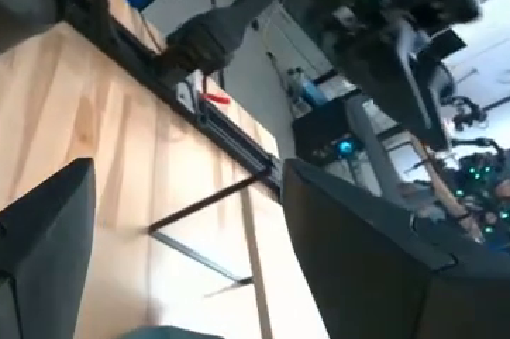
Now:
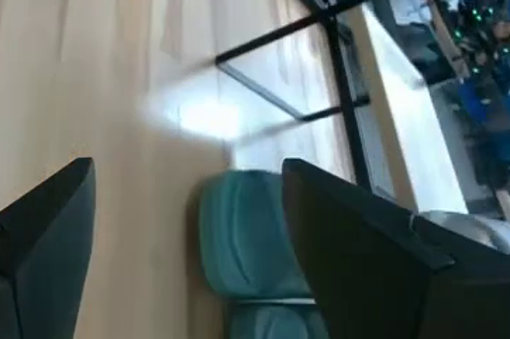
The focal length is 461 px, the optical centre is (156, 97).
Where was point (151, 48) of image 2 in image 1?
hidden
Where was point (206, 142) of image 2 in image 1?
[132, 299]
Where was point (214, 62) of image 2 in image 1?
[147, 231]
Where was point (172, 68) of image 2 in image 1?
[105, 238]
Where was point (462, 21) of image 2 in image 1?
[462, 180]
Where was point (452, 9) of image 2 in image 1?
[450, 167]
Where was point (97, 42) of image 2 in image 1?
hidden
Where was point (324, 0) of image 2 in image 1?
[276, 170]
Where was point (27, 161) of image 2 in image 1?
out of view
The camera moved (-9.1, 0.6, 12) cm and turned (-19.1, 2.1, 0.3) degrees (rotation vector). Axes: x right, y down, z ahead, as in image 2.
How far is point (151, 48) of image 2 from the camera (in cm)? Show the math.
In image 1: hidden, so can't triangulate
Depth ~ 39.1 cm
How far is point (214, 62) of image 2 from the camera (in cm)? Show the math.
In image 1: (147, 231)
Lens distortion: small
Without the rotation = (147, 231) rotated by (19.1, -2.1, -0.3) degrees = (131, 74)
Disparity in x = 131 - 214 = -83 px
Pixels from centre = 131 - 156 = -25 px
Depth = (focal length * move right - pixels from centre * move ahead) / disparity = (461 * (-9.1) - (-25) * 12) / (-83) = (-4195.1 - (-300)) / (-83) = -3895.1 / (-83) = 46.9 cm
